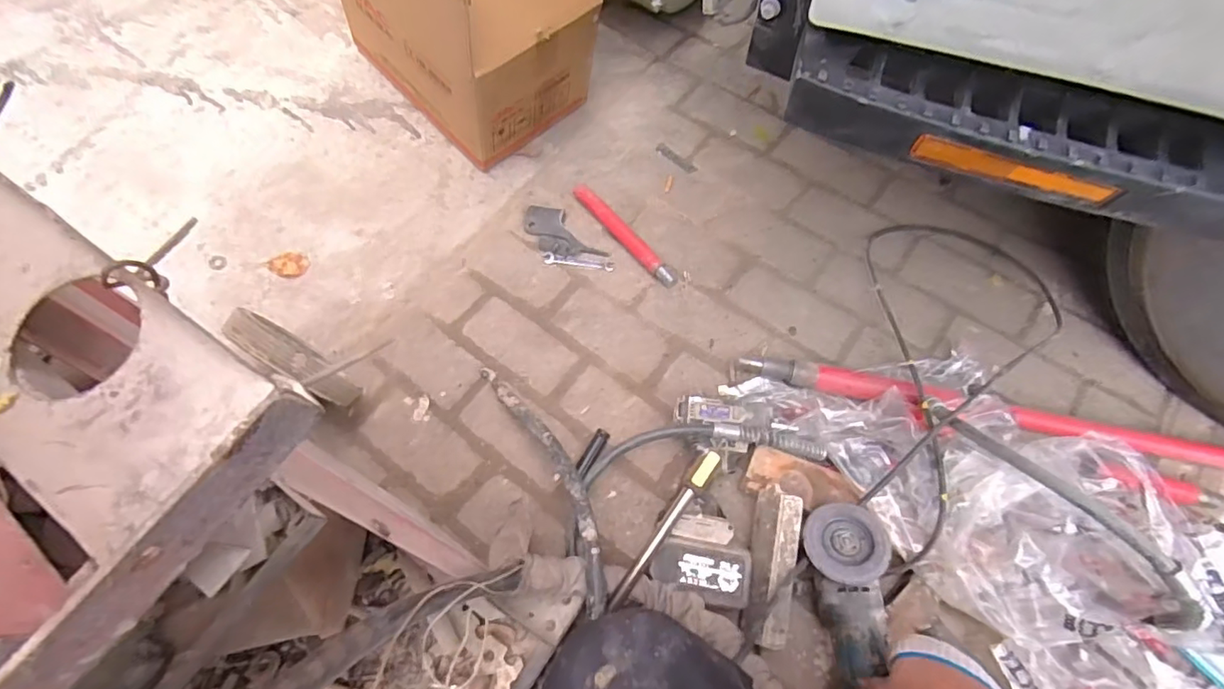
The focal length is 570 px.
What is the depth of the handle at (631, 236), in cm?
94.1
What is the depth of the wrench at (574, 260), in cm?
93.6
